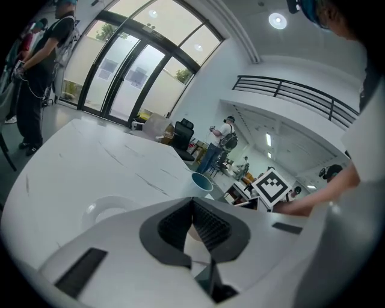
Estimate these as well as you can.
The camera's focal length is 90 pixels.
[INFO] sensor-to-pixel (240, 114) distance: 3.57 meters.
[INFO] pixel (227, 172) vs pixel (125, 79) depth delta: 2.87 meters.
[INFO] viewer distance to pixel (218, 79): 2.50 meters.
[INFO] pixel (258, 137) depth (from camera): 4.31 meters.
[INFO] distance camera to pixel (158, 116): 1.74 meters.
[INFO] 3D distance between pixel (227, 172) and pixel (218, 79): 4.15 meters.
